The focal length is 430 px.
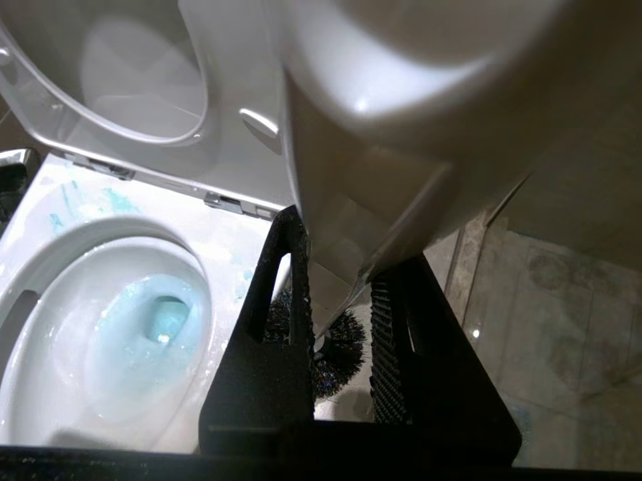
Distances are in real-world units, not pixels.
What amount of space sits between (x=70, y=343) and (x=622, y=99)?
0.892 m

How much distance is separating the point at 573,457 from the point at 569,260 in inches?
15.95

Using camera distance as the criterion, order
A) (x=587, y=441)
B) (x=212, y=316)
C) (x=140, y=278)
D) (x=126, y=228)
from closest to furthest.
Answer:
(x=212, y=316) → (x=126, y=228) → (x=140, y=278) → (x=587, y=441)

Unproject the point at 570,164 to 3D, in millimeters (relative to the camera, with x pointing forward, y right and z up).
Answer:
(761, 428, 132)

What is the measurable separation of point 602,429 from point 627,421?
0.052m

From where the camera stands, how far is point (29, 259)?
56.7cm

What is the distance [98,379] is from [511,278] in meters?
0.844

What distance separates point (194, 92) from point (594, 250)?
3.016 feet

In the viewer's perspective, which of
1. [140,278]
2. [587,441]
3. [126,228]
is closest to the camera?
[126,228]

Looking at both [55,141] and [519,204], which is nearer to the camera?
[55,141]

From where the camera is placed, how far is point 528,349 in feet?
2.998

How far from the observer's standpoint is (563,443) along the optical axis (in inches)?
33.33

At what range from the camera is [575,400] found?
0.876 meters

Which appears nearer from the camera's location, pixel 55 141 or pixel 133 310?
pixel 55 141

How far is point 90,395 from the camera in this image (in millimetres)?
634

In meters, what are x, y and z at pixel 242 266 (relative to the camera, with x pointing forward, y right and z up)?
(0.564, -0.105, -0.035)

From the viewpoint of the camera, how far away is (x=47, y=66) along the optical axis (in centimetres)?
46.3

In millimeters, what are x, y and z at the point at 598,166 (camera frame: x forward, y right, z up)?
(750, 469, 127)

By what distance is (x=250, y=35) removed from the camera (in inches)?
13.25

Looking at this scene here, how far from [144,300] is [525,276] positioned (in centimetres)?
80.0

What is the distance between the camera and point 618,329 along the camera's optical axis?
3.050 feet

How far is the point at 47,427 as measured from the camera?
582mm

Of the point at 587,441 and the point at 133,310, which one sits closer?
the point at 133,310
